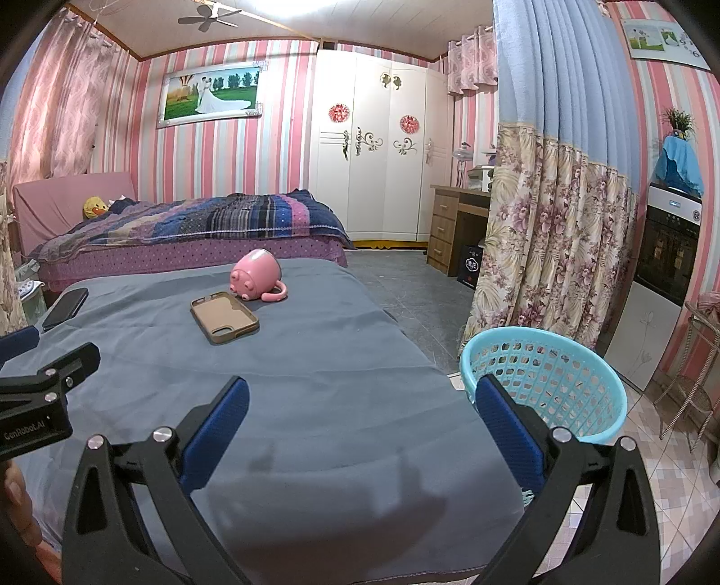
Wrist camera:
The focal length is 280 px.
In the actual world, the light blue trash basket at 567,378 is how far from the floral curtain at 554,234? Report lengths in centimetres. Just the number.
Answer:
69.2
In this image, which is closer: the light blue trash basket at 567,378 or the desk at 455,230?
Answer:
light blue trash basket
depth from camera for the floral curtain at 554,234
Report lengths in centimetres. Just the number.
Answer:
81.6
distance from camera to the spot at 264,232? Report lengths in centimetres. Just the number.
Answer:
125.5
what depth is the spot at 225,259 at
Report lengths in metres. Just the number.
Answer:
1.247
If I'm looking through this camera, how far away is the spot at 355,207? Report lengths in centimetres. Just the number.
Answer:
272.5
